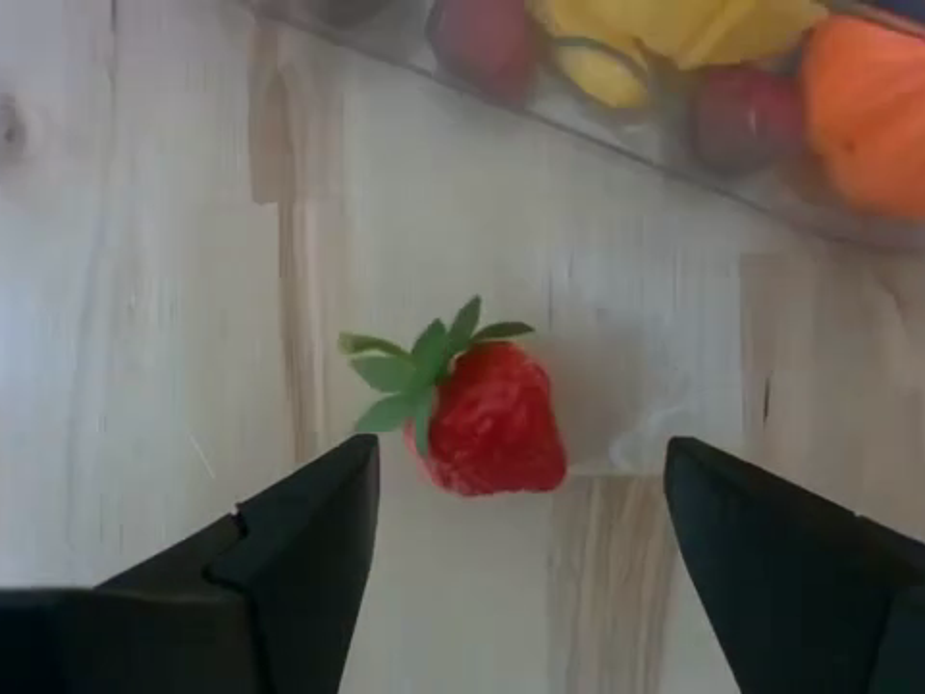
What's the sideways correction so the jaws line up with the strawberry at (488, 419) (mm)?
Left: 6 millimeters.

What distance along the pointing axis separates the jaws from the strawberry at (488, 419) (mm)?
14 millimeters.

